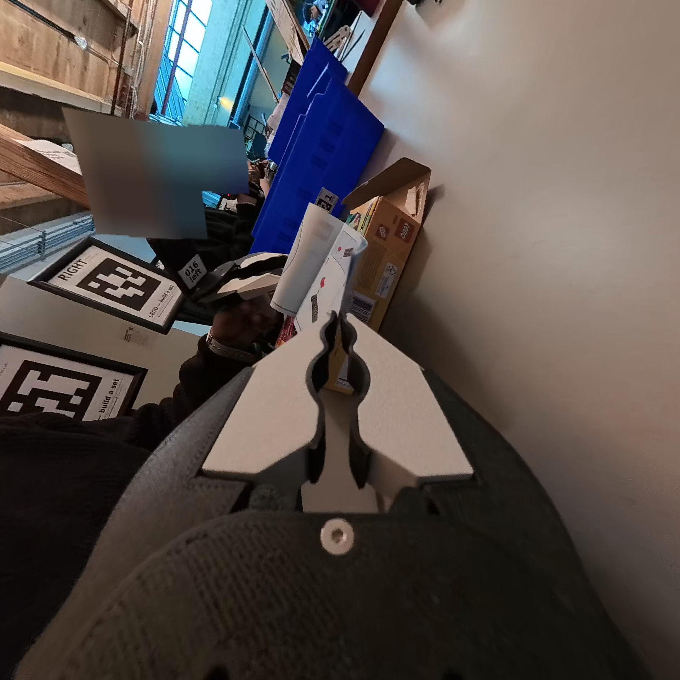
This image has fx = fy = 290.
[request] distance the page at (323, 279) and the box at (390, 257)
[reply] 7.9 cm.
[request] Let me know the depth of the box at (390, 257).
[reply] 23.2 cm.
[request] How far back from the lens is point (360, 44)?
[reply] 70.0 cm.
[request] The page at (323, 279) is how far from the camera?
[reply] 17.9 cm.
